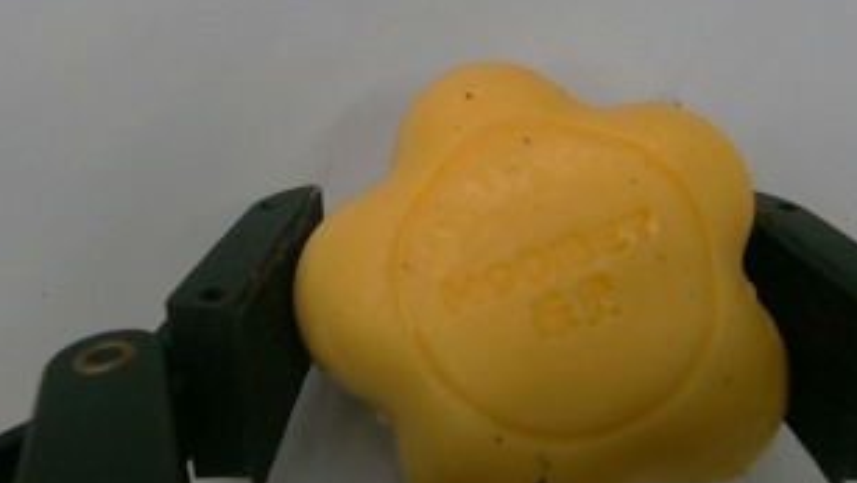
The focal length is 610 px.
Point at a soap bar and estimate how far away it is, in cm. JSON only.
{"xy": [526, 308], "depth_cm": 6.3}
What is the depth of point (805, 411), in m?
0.073
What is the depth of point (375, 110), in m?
0.117
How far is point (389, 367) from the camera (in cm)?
6.4
